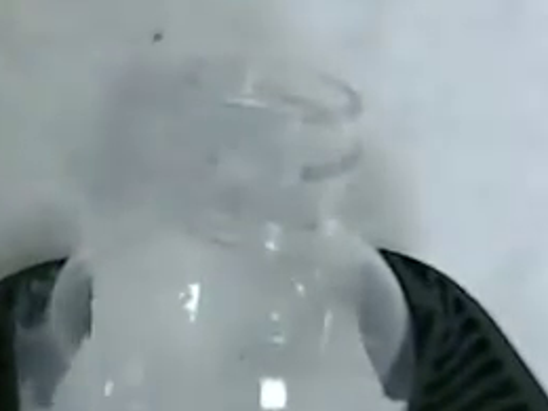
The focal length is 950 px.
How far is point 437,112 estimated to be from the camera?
13.8 centimetres

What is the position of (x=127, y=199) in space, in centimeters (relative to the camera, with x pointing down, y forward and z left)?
(-0.1, 13.8, 2.1)

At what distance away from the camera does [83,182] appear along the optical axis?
138 millimetres

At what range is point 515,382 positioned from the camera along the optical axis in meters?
0.108

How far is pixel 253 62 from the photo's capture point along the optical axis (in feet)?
0.433

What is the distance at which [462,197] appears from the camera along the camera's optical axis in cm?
14.3

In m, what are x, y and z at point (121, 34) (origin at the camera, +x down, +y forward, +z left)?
(-0.023, 0.129, 0.021)

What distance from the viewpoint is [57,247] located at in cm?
14.2

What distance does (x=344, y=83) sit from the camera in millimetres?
135

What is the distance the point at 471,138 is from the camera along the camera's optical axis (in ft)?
0.458

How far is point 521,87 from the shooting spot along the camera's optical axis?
13.7cm

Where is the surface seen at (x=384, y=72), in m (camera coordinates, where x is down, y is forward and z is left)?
(-0.019, 0.135, -0.016)
